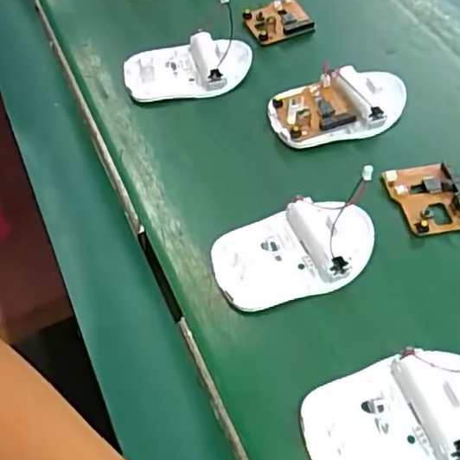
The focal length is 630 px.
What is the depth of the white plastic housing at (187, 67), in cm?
48.8
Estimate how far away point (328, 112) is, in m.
0.438
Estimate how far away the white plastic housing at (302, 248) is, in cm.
37.6
